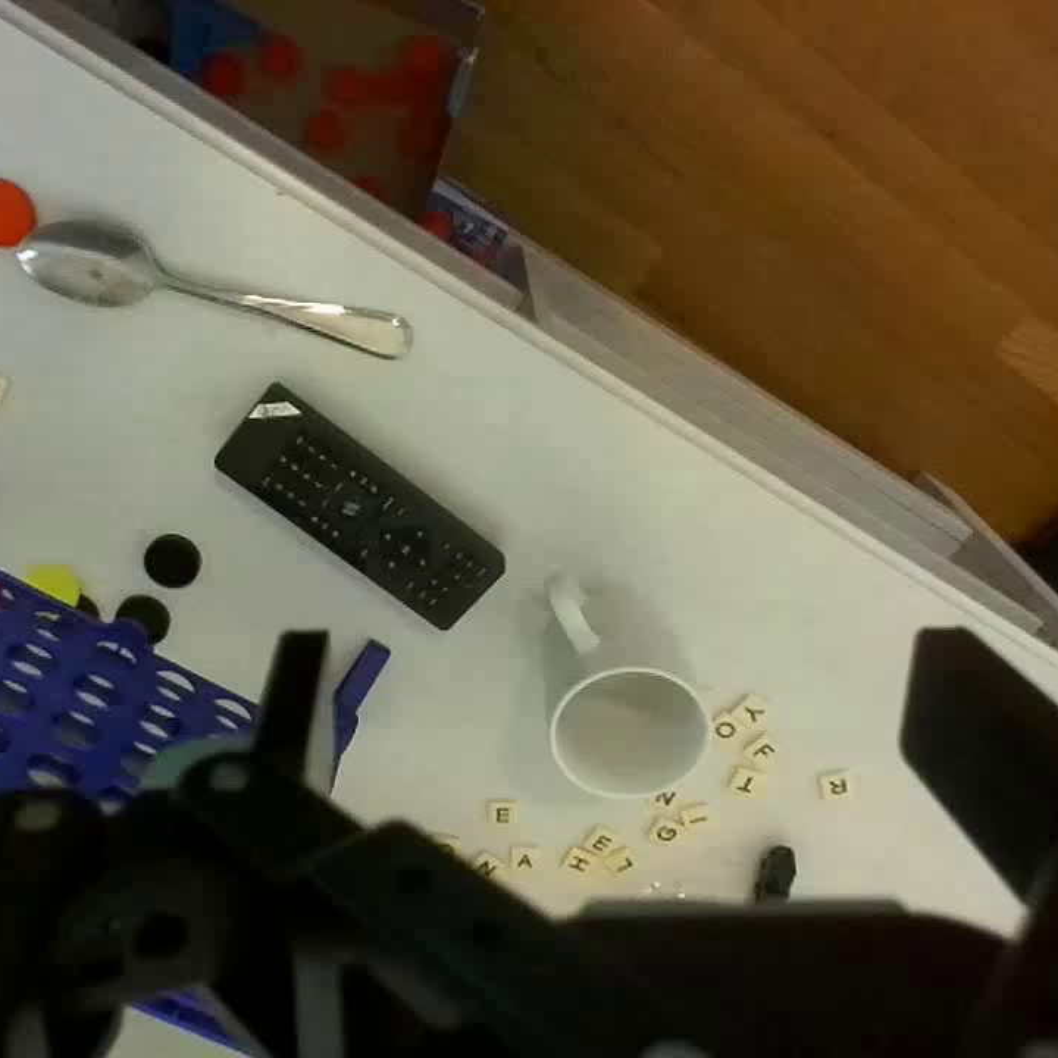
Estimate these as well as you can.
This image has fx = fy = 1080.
Side to side, the width of the remote is about 0.059 m.
The Euclidean distance from the table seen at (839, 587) to the remote seen at (360, 506) measures 0.275 m.
The range from the camera to the spoon is 0.543 m.
The real-world length of the remote comes to approximately 0.161 m.
In this image, the depth of the remote is roughly 0.574 m.
